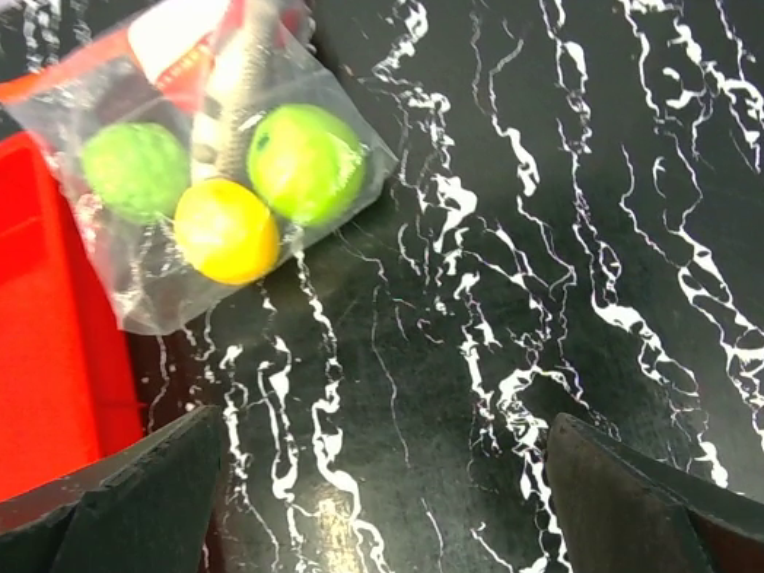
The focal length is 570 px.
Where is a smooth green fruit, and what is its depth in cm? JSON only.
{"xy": [306, 164], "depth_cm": 36.9}
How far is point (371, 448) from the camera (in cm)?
40.8
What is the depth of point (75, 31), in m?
0.536
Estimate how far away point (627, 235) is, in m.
0.377
